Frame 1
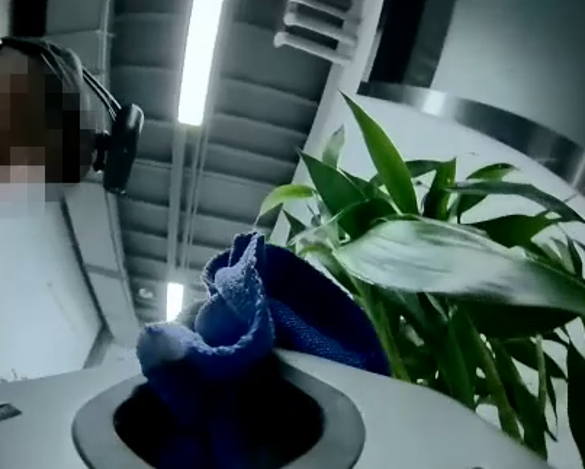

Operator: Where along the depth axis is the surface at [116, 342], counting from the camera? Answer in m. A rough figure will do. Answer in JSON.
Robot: {"result_m": 3.7}
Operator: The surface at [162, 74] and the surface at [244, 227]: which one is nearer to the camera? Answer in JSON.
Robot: {"result": "surface at [162, 74]"}
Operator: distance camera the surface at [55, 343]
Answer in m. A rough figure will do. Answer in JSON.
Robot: {"result_m": 1.9}
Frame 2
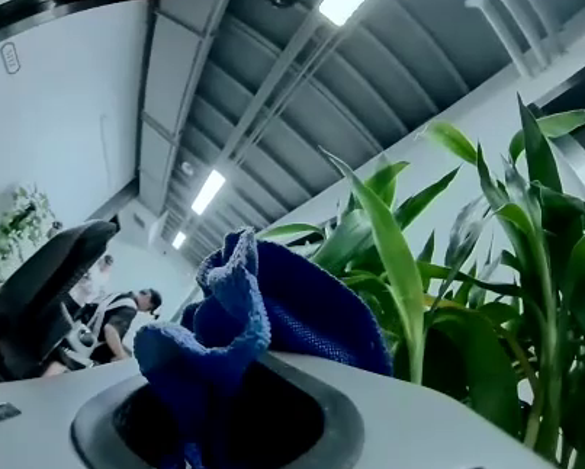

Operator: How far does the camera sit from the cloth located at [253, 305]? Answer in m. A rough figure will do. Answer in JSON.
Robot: {"result_m": 0.1}
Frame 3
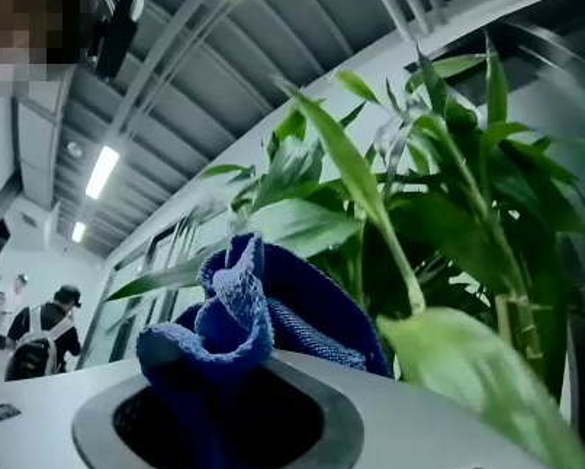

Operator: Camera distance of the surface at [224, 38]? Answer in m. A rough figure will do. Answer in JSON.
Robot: {"result_m": 1.6}
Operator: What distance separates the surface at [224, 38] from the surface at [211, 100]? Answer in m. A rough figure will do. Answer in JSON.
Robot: {"result_m": 0.7}
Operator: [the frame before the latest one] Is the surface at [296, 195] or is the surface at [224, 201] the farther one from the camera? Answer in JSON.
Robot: {"result": "surface at [224, 201]"}
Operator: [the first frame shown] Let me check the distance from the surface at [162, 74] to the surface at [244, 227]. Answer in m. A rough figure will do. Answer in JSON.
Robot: {"result_m": 2.0}
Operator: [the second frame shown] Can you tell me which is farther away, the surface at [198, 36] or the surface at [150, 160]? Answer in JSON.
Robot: {"result": "surface at [150, 160]"}
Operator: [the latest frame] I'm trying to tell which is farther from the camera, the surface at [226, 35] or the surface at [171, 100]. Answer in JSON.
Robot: {"result": "surface at [171, 100]"}
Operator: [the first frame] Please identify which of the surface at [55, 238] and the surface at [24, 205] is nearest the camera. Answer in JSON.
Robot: {"result": "surface at [24, 205]"}
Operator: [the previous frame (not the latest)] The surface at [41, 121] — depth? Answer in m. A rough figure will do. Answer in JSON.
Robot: {"result_m": 1.2}
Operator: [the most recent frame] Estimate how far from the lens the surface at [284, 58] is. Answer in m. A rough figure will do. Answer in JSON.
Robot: {"result_m": 1.8}
